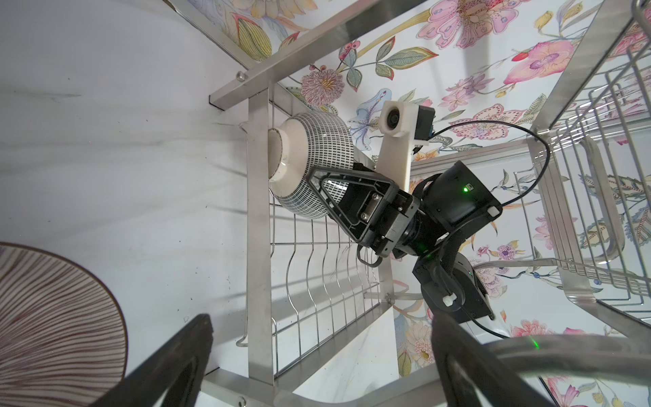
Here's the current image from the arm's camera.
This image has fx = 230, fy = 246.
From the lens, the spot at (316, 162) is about 0.21 metres away.
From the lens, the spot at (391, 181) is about 0.21 metres away.
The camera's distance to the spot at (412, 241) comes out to 0.28 metres.
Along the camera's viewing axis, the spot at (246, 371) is 0.24 metres out.
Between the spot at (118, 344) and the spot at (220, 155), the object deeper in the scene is the spot at (220, 155).
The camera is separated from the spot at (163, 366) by 0.07 metres.
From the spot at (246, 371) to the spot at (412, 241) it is 0.23 metres.
